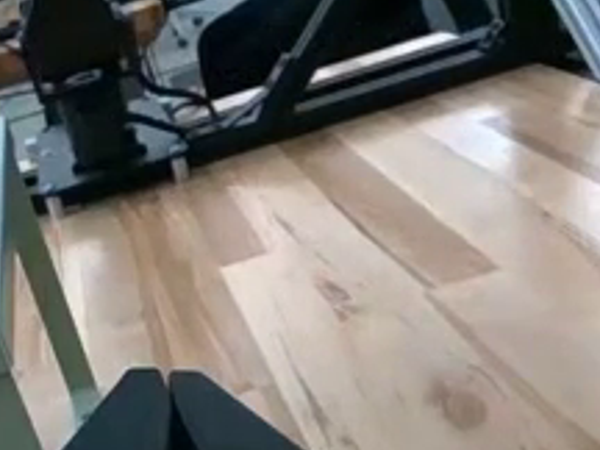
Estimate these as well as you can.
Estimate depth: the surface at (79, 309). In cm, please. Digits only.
59.3
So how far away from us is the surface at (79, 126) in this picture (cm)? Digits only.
76.0
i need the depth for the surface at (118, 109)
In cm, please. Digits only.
77.5
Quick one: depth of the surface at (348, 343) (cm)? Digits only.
49.1
